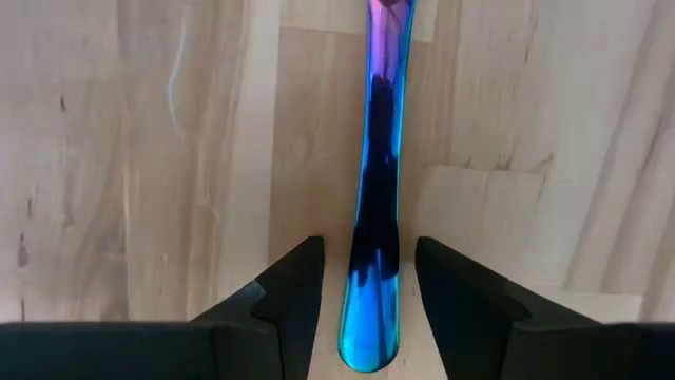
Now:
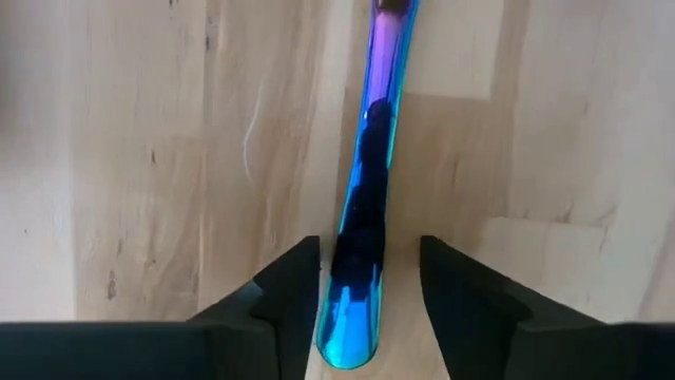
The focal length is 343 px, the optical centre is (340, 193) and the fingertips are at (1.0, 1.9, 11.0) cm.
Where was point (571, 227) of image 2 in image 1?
[511, 175]
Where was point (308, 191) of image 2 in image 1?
[243, 139]
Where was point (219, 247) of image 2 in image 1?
[147, 203]
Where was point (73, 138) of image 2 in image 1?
out of view
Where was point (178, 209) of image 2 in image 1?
[97, 162]
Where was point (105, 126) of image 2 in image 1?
out of view
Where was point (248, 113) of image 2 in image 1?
[171, 50]
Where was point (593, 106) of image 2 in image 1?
[535, 49]
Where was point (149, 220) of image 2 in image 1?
[63, 174]
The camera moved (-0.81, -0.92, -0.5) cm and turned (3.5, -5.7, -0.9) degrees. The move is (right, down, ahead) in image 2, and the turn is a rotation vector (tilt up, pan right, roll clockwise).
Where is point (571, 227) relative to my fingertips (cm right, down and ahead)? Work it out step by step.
Same point in image 1: (511, 175)
Lens distortion: small
Without the rotation = (511, 175) rotated by (-3.5, 5.7, 0.9) degrees = (556, 199)
Parallax in y = 199 - 227 = -28 px
Pixels from centre = 199 - 193 = 6 px
Depth = (focal length * move down - pixels from centre * move ahead) / parallax = (343 * (-0.92) - 6 * (-0.5)) / (-28) = (-315.56 - (-3)) / (-28) = -312.56 / (-28) = 11.2 cm
Right of the camera = (x - centre x) * depth / focal length = (571 - 340) * 11.2 / 343 = 7.5 cm
Down from the camera = (y - centre y) * depth / focal length = (227 - 193) * 11.2 / 343 = 1.1 cm
From the fingertips = (right, down, depth) - fingertips = (7.5, 1.1, 11.2) - (1.0, 1.9, 11.0) = (6.5, -0.8, 0.2) cm
Between the fingers? no
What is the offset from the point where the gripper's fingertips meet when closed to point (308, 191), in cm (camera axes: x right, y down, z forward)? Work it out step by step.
Same point in image 1: (243, 139)
Lens distortion: small
Without the rotation = (243, 139) rotated by (-3.5, 5.7, 0.9) degrees = (280, 160)
Parallax in y = 160 - 191 = -31 px
Pixels from centre = 160 - 193 = -33 px
Depth = (focal length * move down - pixels from centre * move ahead) / parallax = (343 * (-0.92) - (-33) * (-0.5)) / (-31) = (-315.56 - 16.5) / (-31) = -332.06 / (-31) = 10.7 cm
Right of the camera = (x - centre x) * depth / focal length = (308 - 340) * 10.7 / 343 = -1.0 cm
Down from the camera = (y - centre y) * depth / focal length = (191 - 193) * 10.7 / 343 = -0.1 cm
From the fingertips = (right, down, depth) - fingertips = (-1.0, -0.1, 10.7) - (1.0, 1.9, 11.0) = (-2.0, -2.0, -0.3) cm
Between the fingers? no
